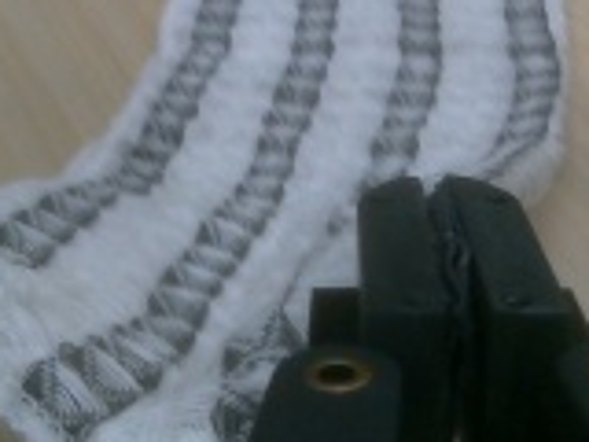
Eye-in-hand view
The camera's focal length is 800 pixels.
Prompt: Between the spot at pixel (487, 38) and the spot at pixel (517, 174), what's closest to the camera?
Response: the spot at pixel (517, 174)

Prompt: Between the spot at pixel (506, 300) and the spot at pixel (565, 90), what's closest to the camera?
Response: the spot at pixel (506, 300)

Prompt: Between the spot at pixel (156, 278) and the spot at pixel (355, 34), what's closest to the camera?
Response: the spot at pixel (156, 278)

